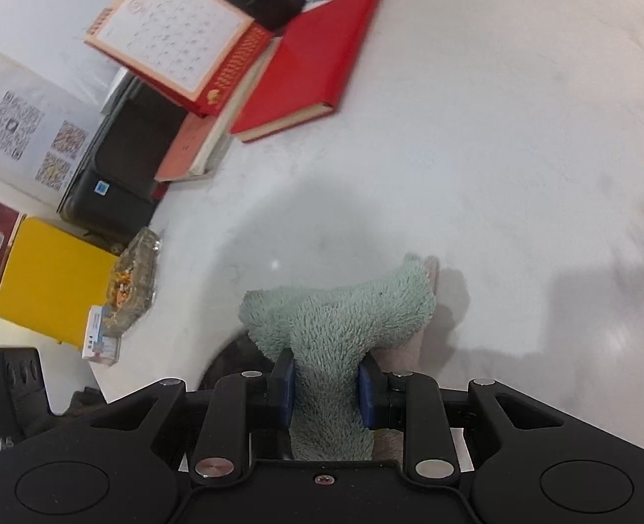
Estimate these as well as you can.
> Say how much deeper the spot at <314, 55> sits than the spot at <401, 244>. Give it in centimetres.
16.2
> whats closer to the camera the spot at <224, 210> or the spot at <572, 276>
spot at <572, 276>
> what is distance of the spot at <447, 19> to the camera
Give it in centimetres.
30.4
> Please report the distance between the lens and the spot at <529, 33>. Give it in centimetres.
22.9
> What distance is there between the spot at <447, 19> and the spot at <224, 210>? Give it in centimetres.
33.3
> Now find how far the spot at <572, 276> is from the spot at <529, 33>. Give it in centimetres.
21.1
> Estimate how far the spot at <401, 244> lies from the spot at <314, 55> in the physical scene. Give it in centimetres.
29.5
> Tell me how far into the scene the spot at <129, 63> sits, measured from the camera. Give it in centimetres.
42.4
